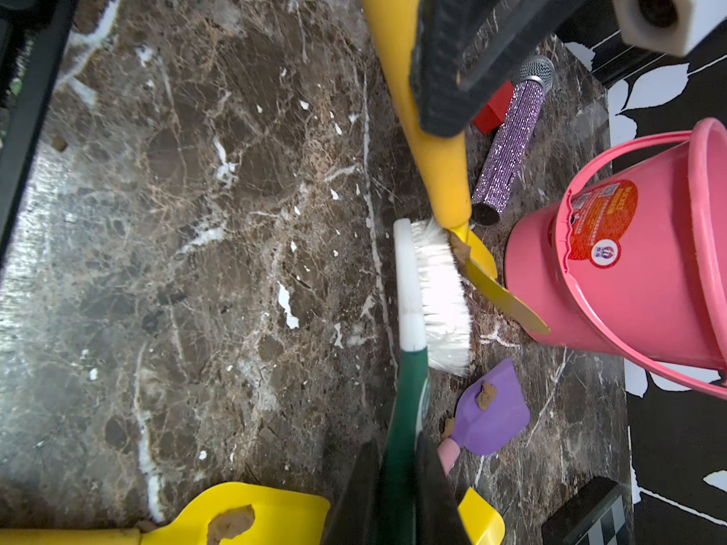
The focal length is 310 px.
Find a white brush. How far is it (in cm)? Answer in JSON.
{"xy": [445, 309], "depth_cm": 12.1}
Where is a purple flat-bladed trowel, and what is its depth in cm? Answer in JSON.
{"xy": [485, 430], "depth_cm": 30.3}
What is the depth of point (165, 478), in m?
0.17
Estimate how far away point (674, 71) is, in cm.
55.0
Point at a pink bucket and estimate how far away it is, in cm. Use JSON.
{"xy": [648, 282], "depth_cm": 22.9}
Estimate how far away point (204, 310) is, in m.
0.19
